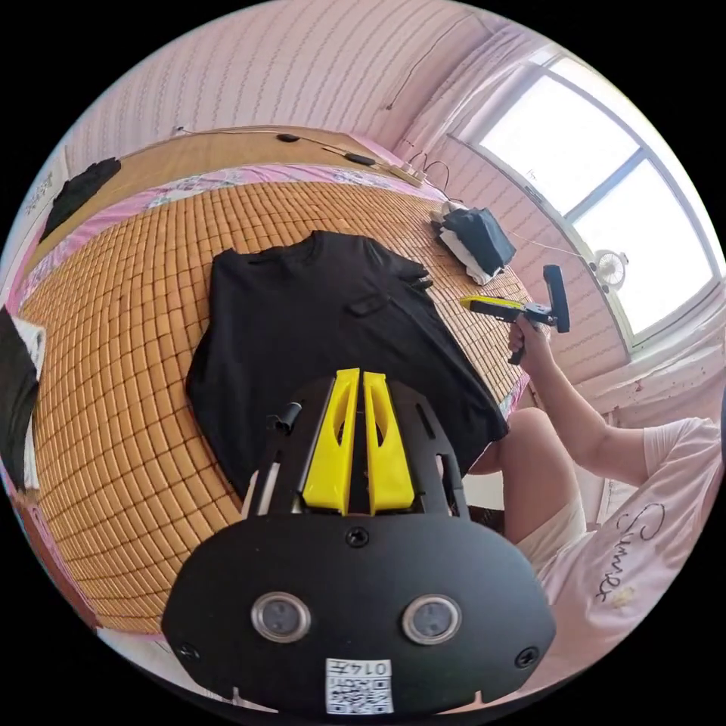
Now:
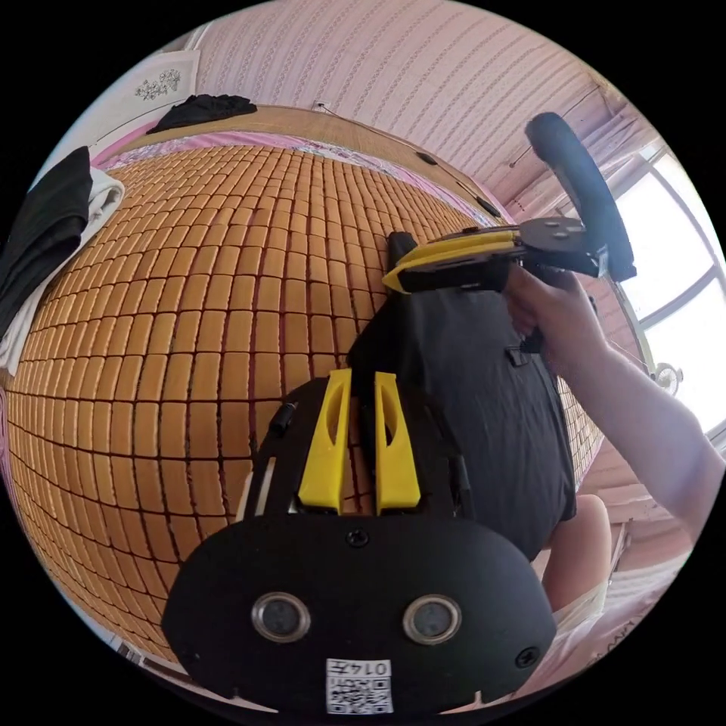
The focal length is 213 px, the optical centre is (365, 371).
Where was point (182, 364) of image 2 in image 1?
[115, 421]
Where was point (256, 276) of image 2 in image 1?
[131, 352]
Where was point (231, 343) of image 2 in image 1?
[131, 400]
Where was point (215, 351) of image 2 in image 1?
[126, 407]
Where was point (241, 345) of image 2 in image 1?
[136, 399]
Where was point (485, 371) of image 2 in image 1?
[312, 337]
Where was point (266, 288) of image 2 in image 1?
[138, 357]
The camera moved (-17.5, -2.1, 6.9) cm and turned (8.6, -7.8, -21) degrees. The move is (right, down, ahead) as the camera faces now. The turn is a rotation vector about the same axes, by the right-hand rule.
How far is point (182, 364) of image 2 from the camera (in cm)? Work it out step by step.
Same point in image 1: (115, 421)
Lens distortion: too large to triangulate
Depth ≈ 11.9 cm
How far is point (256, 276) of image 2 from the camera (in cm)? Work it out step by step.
Same point in image 1: (131, 352)
Lens distortion: too large to triangulate
Depth ≈ 16.6 cm
